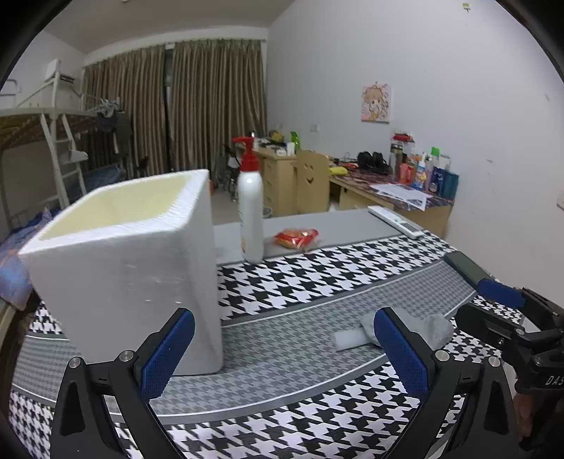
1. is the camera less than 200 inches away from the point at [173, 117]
yes
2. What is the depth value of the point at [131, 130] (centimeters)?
around 243.2 centimeters
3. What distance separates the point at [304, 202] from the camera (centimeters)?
around 131.1 centimeters
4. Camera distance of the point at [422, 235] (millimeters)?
around 469 millimeters
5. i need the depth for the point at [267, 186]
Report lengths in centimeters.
around 203.2 centimeters
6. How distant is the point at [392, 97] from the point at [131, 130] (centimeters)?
around 350.1 centimeters
